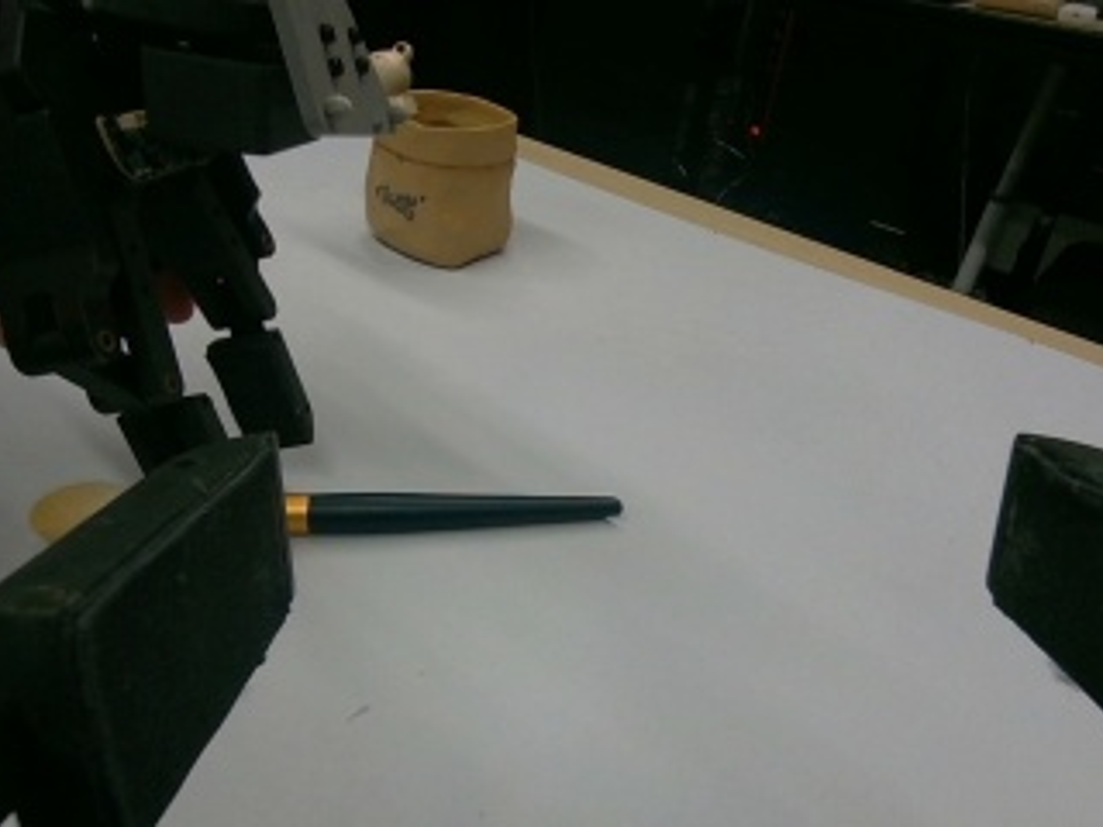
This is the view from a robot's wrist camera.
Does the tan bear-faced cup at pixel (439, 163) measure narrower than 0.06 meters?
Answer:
no
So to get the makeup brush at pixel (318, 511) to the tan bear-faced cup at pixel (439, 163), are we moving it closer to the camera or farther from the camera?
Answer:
farther
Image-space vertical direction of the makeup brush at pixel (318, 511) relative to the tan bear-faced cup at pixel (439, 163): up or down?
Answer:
down
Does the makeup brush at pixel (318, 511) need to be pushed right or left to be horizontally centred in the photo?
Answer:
right
